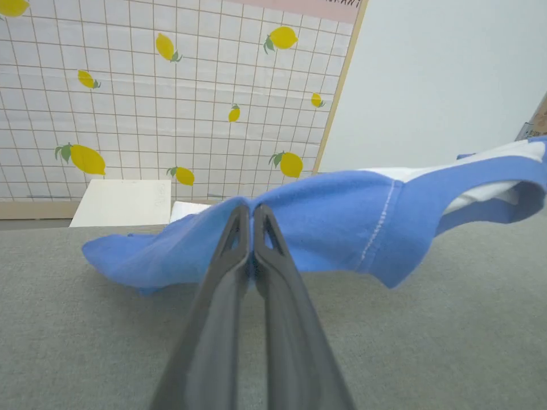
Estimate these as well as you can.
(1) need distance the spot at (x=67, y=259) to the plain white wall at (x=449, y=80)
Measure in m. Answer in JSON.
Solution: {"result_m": 1.313}
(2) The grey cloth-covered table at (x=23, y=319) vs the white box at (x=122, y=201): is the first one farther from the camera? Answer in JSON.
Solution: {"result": false}
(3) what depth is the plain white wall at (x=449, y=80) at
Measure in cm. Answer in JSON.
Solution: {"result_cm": 108.9}
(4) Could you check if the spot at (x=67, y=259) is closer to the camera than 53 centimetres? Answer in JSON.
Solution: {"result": true}
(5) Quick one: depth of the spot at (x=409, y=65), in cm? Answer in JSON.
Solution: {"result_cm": 100.1}
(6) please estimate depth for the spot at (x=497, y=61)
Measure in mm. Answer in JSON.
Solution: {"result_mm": 1102}
